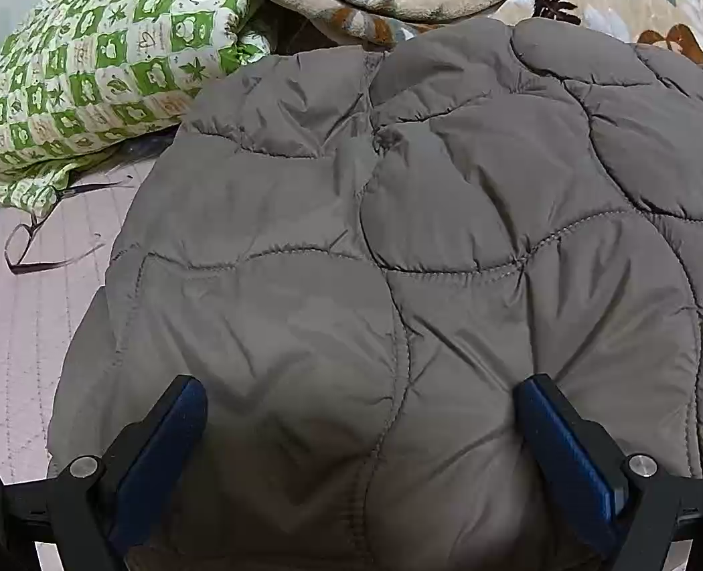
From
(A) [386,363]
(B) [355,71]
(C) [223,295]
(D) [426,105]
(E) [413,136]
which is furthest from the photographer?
(B) [355,71]

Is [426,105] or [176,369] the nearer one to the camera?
[176,369]

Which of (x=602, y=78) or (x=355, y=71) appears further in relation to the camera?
(x=355, y=71)

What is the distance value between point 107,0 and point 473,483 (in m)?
0.51

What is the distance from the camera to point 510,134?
14.6 cm

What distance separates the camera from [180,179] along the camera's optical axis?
0.20 metres

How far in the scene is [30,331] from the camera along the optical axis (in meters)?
0.27

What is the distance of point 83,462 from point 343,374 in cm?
7.1

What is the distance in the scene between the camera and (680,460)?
7.6cm

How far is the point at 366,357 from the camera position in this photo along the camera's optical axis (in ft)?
0.37

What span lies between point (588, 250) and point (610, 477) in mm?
74

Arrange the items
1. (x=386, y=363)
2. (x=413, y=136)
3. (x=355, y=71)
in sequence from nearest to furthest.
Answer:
(x=386, y=363) → (x=413, y=136) → (x=355, y=71)

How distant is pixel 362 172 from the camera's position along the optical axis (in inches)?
6.42

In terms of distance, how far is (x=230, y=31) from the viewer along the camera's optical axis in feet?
1.02

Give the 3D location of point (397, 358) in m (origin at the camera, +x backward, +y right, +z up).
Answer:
(-0.113, 0.013, -0.020)

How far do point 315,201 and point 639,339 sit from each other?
0.12 meters

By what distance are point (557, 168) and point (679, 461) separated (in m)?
0.11

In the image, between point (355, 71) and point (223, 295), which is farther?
point (355, 71)

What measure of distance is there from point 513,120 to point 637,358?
0.11m

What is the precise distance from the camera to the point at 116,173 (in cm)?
43.9

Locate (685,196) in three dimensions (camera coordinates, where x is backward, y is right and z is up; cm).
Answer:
(-11.0, 12.0, 3.0)

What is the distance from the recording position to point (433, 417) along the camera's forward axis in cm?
10.2

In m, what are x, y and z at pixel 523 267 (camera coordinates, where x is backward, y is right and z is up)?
(-0.119, 0.053, 0.005)
